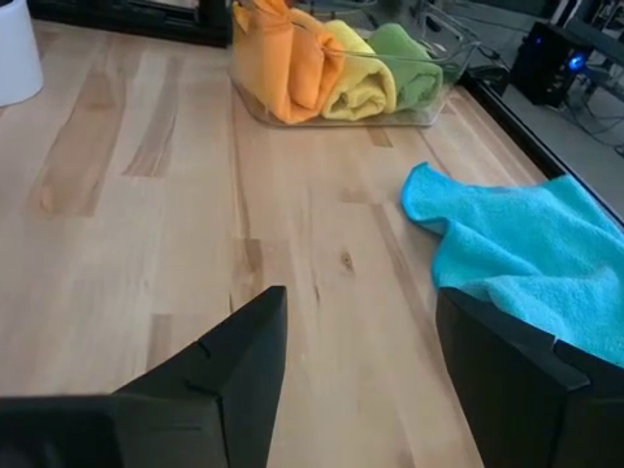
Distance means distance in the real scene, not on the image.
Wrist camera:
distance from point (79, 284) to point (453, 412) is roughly 22 centimetres
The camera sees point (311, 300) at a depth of 27 centimetres.
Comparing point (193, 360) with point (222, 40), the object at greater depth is point (222, 40).
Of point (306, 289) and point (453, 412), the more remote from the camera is point (306, 289).
